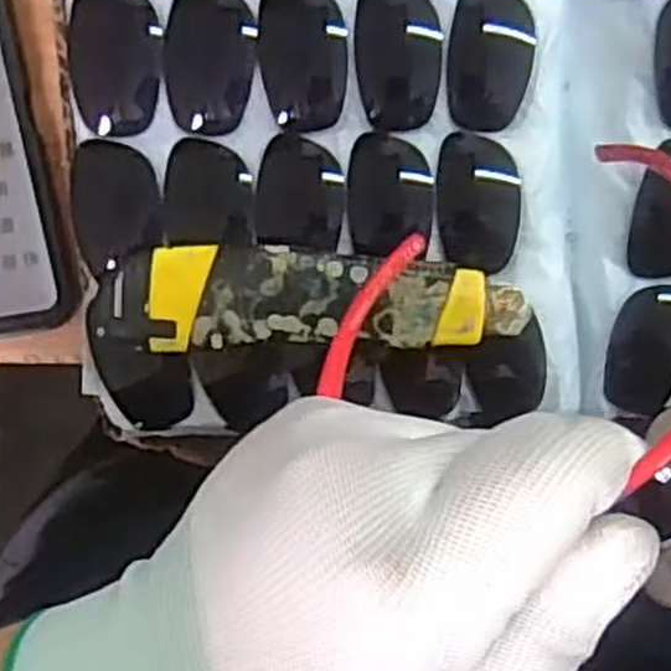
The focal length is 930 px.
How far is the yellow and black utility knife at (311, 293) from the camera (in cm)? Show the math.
Edge pixels: (90, 302), (527, 302)
Physical span across the view ≈ 16.8 cm
Span in pixels = 527 - 90 = 437 px
Depth = focal length * physical span / span in pixels = 930 * 16.8 / 437 = 35.8 cm
